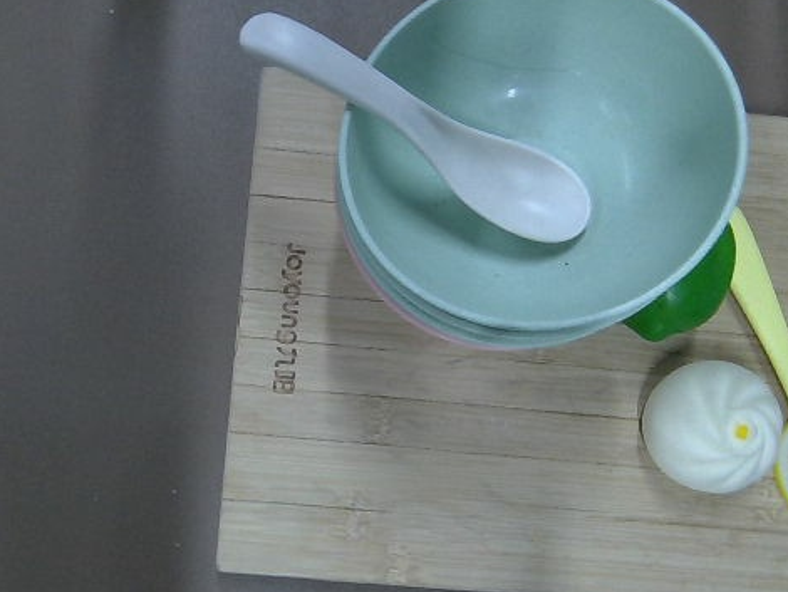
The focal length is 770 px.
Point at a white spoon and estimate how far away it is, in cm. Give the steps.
Location: (520, 188)
Endpoints: (240, 40), (585, 223)
Span in pixels = √((585 − 240)² + (223 − 40)²) = 391 px
Physical span ≈ 15.1 cm
Distance = focal length × physical span / span in pixels = 770 × 15.1 / 391 = 29.7 cm
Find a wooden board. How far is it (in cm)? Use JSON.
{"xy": [419, 462], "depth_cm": 36.7}
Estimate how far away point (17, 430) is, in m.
0.370
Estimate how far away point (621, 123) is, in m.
0.306
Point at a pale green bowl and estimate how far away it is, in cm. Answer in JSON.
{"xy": [564, 59], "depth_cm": 30.6}
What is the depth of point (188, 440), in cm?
37.2
